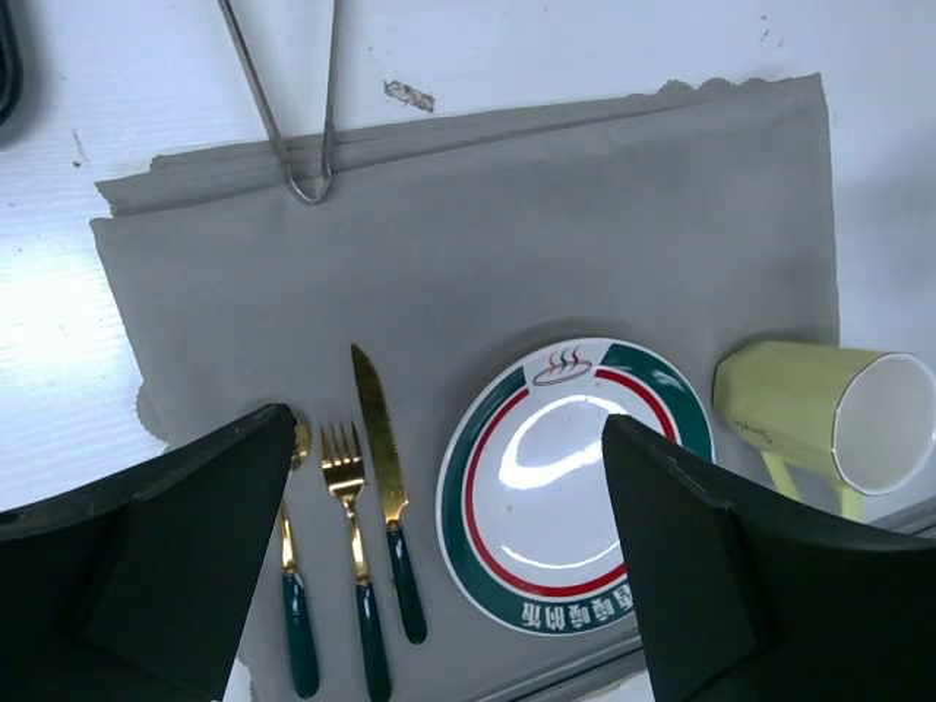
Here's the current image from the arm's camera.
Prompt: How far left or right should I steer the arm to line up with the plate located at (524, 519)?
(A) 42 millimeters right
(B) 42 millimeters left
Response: A

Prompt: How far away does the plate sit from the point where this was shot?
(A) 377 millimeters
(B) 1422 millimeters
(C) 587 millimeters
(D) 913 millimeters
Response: A

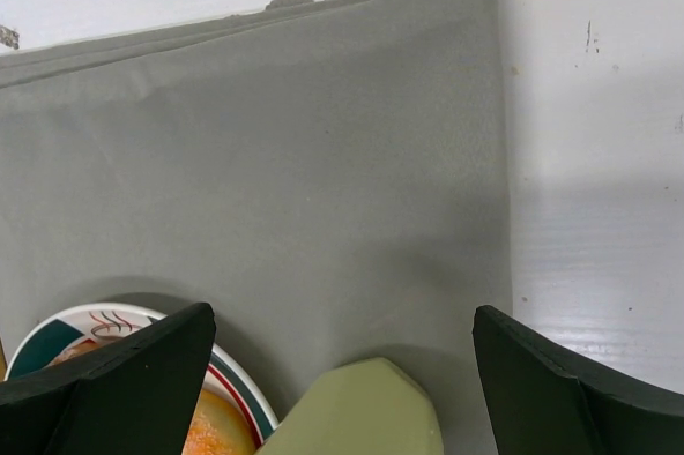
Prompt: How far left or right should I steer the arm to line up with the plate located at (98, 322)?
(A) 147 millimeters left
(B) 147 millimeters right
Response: A

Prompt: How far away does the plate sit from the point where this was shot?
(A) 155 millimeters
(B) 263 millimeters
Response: B

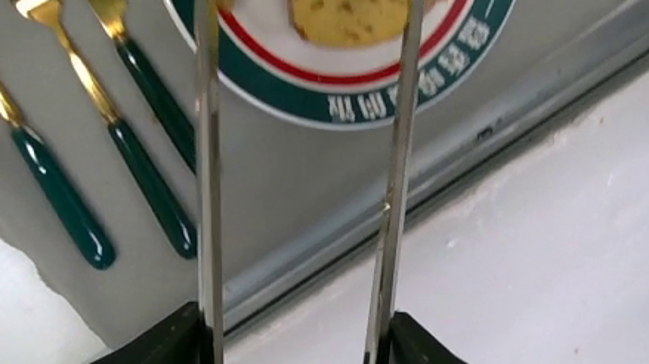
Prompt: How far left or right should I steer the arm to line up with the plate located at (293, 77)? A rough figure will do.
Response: 8 millimeters left.

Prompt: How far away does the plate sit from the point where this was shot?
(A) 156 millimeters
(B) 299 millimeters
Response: B

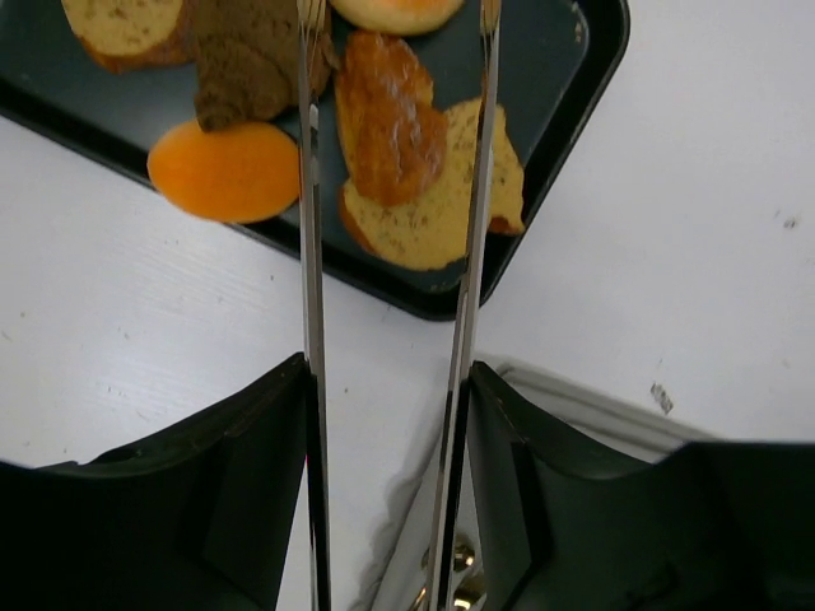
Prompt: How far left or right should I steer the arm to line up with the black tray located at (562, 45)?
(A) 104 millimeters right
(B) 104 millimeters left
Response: A

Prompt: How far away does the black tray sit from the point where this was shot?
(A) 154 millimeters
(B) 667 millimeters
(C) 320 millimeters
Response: C

